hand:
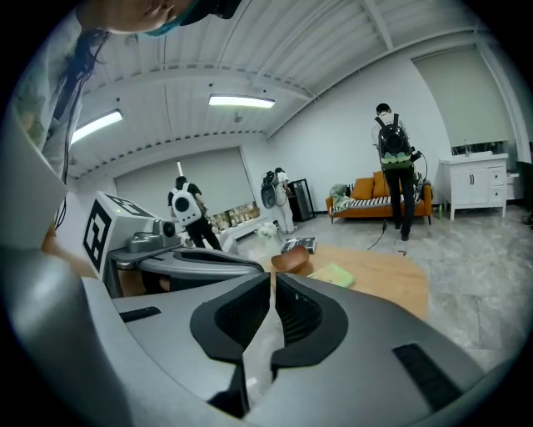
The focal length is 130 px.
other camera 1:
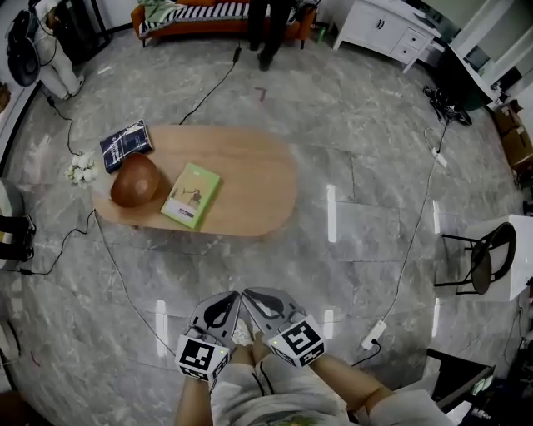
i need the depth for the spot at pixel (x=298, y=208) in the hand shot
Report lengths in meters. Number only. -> 3.05
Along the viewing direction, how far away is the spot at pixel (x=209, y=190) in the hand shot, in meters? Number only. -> 3.04
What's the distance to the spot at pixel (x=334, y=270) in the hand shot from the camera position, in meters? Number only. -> 0.56
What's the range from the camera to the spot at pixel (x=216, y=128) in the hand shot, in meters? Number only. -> 2.56
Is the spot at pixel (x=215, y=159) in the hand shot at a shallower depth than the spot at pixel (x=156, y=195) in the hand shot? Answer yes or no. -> no
